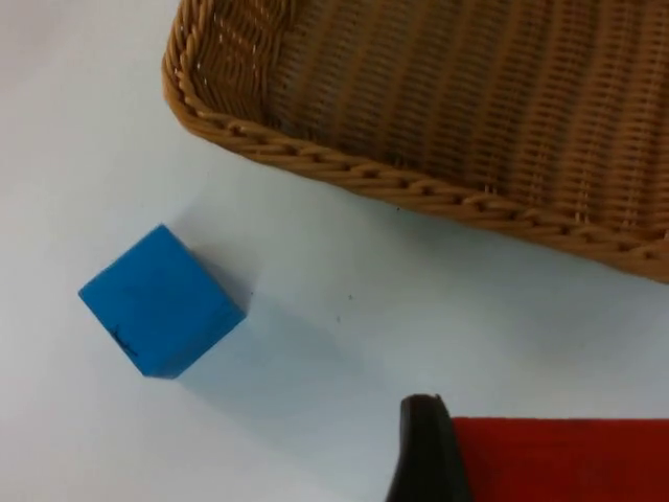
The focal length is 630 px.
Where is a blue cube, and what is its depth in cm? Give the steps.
Position in the image: (163, 309)
Edges: (120, 257), (201, 354)
Span in pixels = sqrt((201 - 120)**2 + (354 - 257)**2) = 126 px
Physical span ~ 6.1 cm
Distance from the camera = focal length * physical span / span in pixels = 630 * 6.1 / 126 = 30.5 cm
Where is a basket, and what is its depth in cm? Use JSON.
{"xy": [512, 117], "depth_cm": 33.7}
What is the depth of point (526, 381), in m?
0.323
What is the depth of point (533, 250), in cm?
33.6
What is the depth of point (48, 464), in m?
0.317
